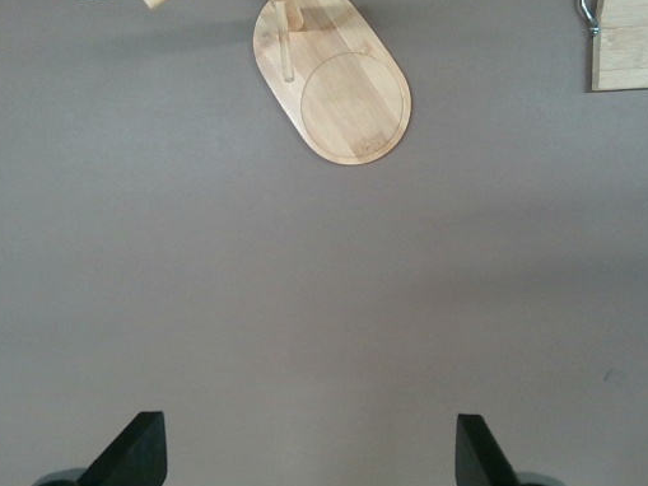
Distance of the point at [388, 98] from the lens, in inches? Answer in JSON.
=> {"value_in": 22.7}
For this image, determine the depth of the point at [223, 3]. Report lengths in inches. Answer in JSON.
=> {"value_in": 22.9}
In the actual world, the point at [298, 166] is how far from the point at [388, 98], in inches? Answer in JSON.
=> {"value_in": 5.3}
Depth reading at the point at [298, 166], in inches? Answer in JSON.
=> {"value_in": 23.9}
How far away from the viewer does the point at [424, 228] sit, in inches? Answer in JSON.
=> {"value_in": 24.0}
